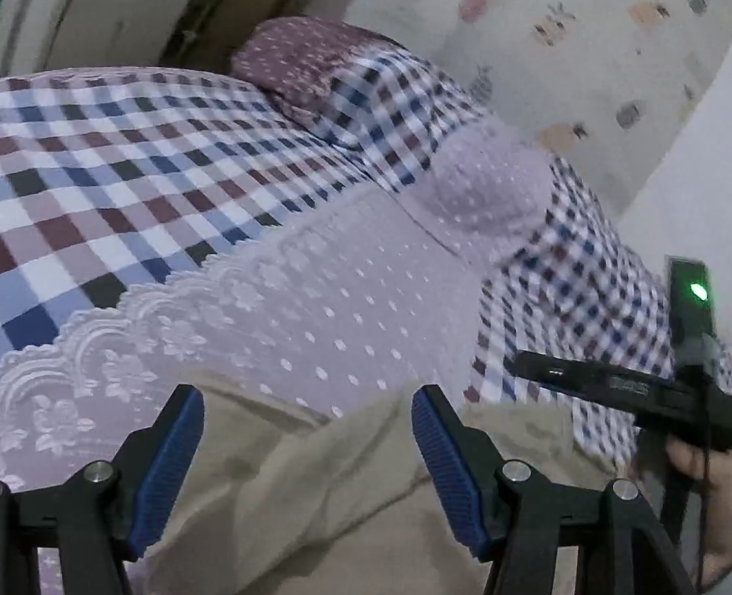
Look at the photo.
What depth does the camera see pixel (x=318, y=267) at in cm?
35.0
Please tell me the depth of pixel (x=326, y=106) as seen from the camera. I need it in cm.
61.9
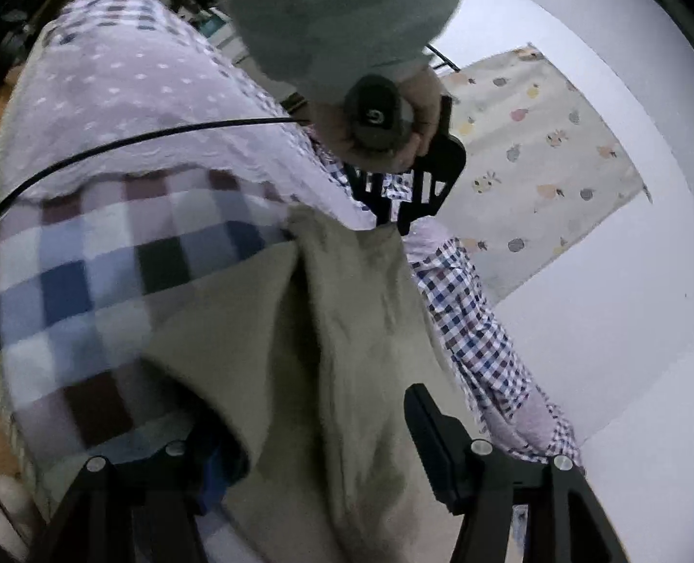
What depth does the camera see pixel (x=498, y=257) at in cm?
136.1
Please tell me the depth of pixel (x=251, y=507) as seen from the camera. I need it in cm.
8.0
